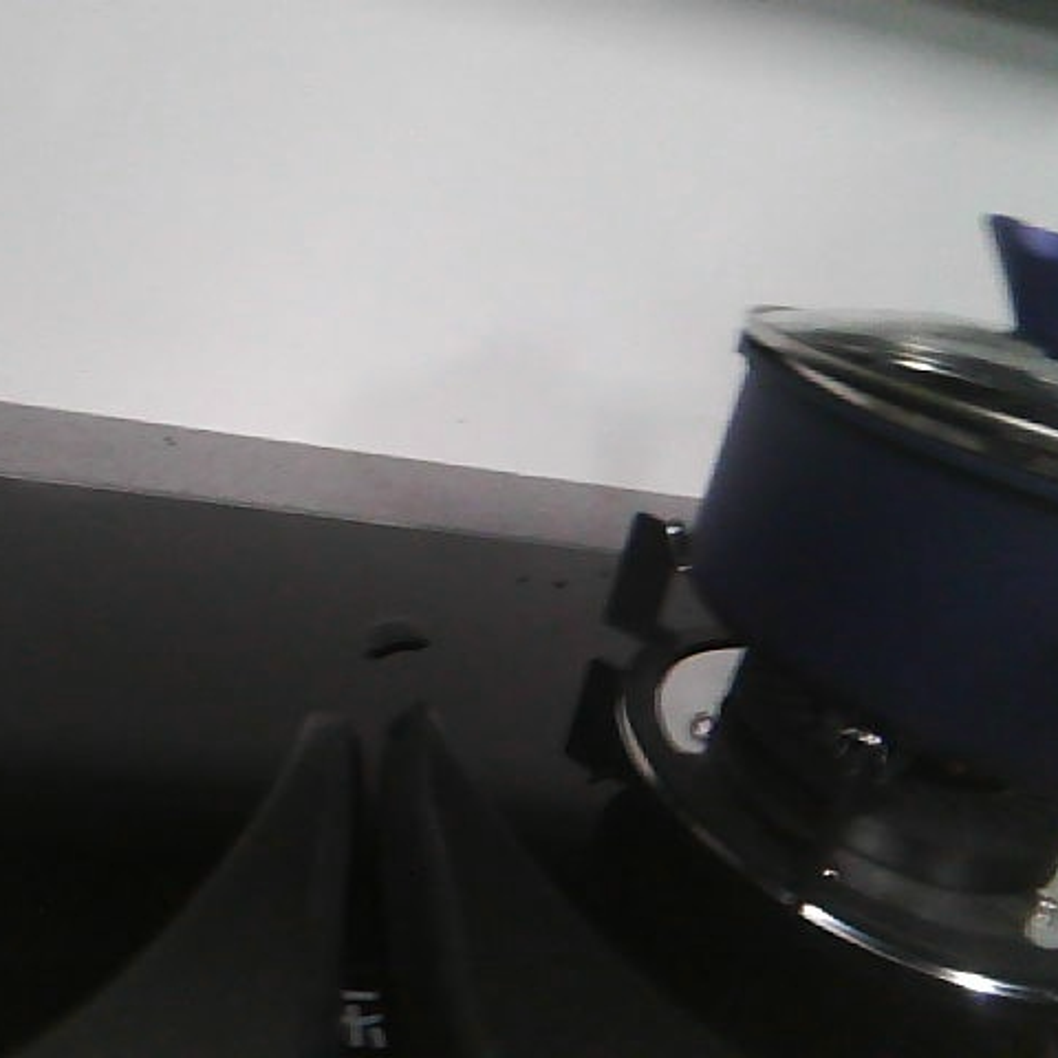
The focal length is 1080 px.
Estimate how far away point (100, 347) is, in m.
0.544
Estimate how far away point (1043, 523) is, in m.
0.254
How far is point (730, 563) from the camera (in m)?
0.329
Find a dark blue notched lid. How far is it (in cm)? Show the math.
Location: (1039, 254)
Edge pixels: (1033, 225), (1033, 342)
Size in pixels = 342 - 225 = 117 px
Physical size ≈ 3.3 cm
Distance from the camera = focal length × physical size / size in pixels = 1080 × 3.3 / 117 = 30.5 cm
